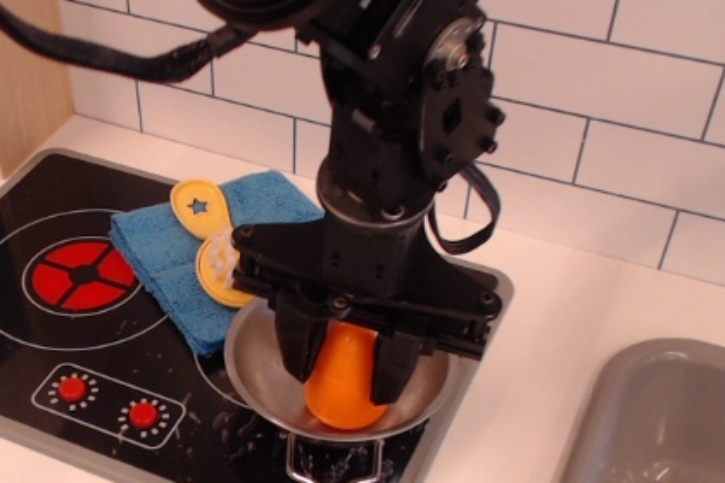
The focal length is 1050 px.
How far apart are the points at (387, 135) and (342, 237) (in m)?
0.054
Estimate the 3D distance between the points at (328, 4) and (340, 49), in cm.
1.4
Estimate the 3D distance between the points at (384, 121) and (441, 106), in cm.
2.1
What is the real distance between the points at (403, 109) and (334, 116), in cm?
2.3
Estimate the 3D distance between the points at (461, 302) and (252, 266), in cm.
8.3
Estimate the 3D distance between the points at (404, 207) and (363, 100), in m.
0.039
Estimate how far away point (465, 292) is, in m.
0.381
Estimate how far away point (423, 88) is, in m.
0.292
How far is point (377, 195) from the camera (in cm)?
33.7
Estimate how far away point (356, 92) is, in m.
0.325
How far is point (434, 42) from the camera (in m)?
0.282
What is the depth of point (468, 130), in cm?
32.5
